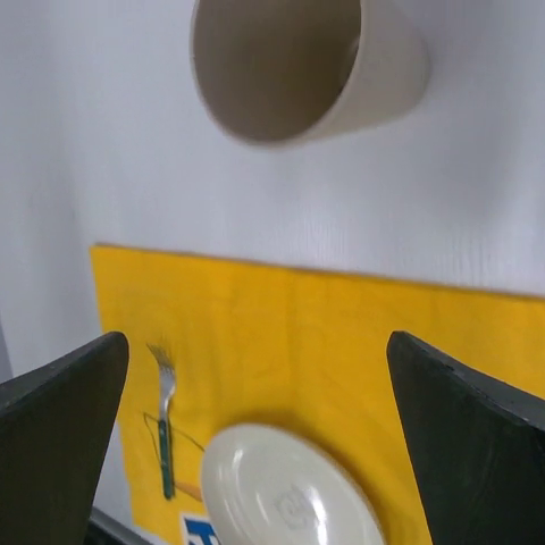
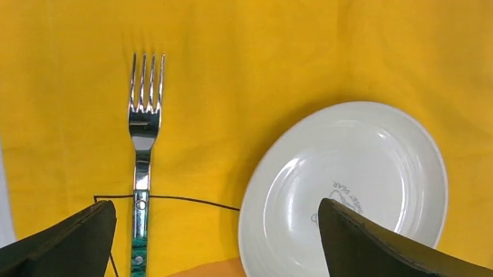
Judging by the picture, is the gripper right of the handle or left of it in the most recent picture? right
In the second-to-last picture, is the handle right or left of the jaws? left
